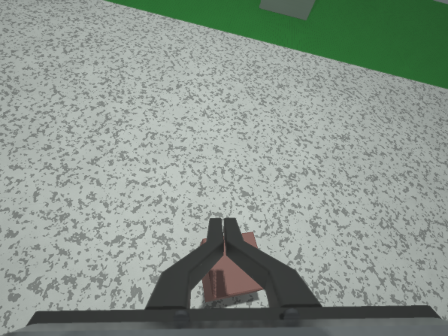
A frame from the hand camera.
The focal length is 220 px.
Q: Relative to my gripper, is the block seen at (228,276) on the left or the right?
A: right
Q: Must the end effector translate rightward to align with the surface at (65,74)? Write 1 for yes and 0 for no.
A: 0
Q: In the wrist-mounted camera's frame, is an up or a down shift needed to point at the block seen at (228,276)?
A: down
